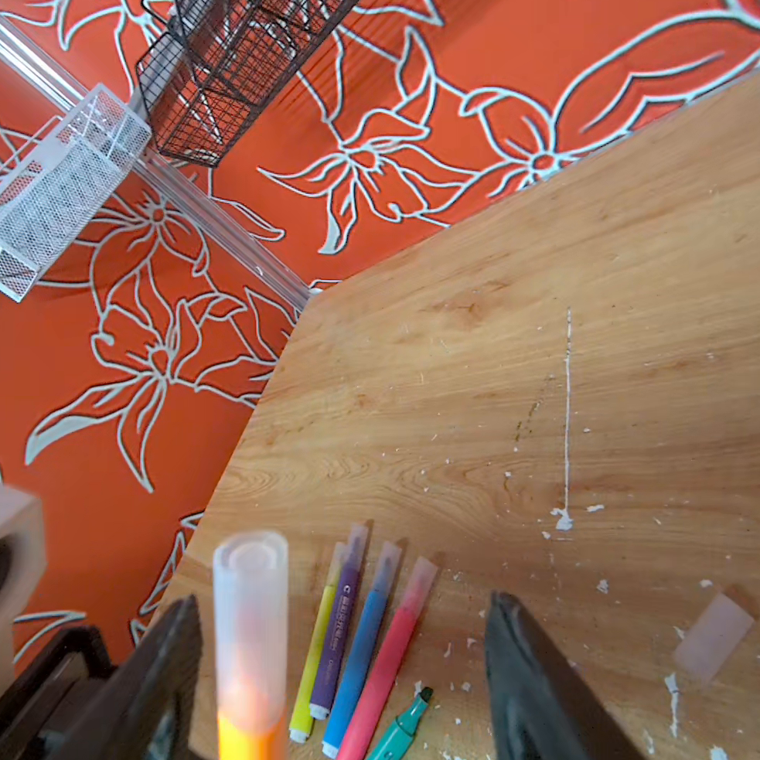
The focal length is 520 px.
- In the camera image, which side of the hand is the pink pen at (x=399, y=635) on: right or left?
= right
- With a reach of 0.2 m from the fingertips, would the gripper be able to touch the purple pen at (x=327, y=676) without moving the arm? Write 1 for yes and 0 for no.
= 0
